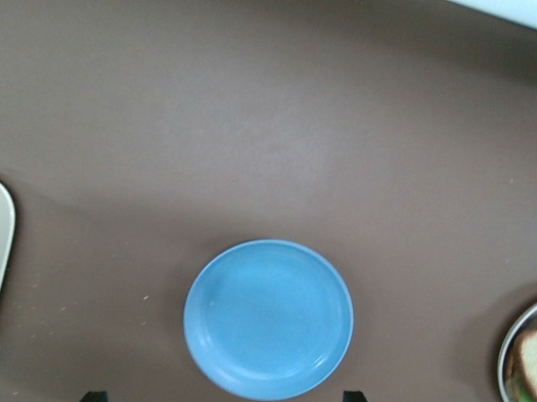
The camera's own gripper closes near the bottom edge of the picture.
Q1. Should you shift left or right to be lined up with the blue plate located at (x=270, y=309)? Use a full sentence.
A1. To grasp the blue plate, the jaws have to slide right.

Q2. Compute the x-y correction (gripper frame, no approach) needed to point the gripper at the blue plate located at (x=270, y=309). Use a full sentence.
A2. The alignment correction needed for the blue plate located at (x=270, y=309) in the tool frame is 3 cm right and 4 cm down.

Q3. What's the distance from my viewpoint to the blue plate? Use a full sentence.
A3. Seen from the camera, the blue plate lies at a depth of 48 cm.

